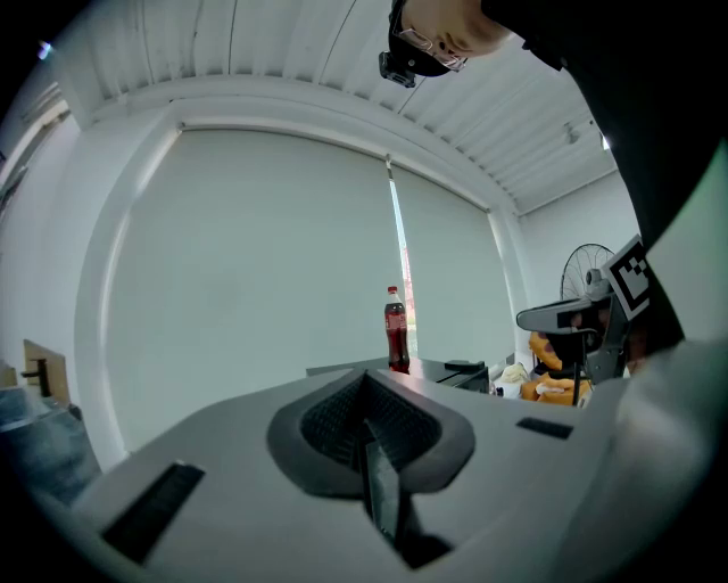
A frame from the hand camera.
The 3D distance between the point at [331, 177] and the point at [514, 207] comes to 3.05 m.
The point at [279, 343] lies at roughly 0.70 m from the camera.
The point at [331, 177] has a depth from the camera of 0.99 m.
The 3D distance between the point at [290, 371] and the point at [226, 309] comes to 0.39 m.
